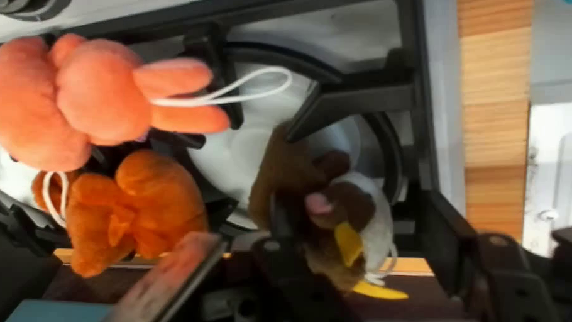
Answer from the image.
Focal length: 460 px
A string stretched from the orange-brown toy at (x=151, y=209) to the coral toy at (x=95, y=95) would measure 5.6 cm.
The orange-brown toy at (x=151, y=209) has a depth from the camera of 18.7 cm.
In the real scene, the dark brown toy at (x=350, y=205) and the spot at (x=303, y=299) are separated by 6.6 cm, point to point.
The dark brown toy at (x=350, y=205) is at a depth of 15.6 cm.
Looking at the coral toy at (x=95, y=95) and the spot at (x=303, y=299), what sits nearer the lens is the spot at (x=303, y=299).
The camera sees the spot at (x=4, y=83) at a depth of 15.2 cm.
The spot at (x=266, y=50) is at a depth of 15.5 cm.
